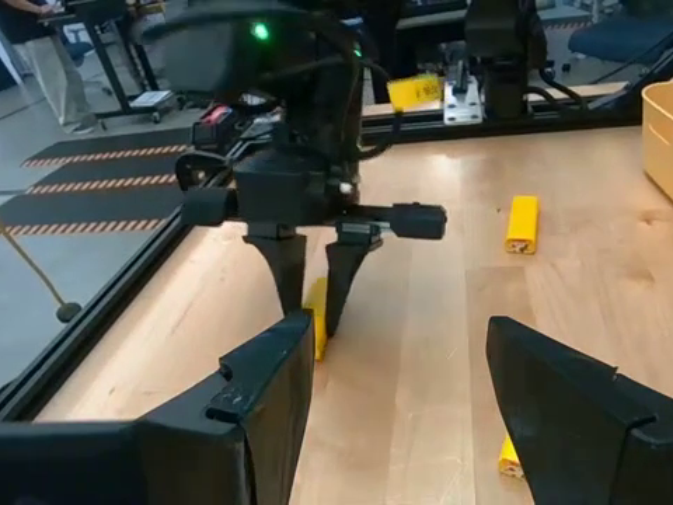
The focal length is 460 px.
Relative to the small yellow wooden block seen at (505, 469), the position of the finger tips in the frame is higher.
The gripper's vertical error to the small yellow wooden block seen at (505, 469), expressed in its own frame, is 13 centimetres down.
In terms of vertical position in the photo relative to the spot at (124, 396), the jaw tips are further up.
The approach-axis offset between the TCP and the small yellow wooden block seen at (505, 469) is 9 centimetres.
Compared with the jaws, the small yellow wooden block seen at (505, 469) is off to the right.
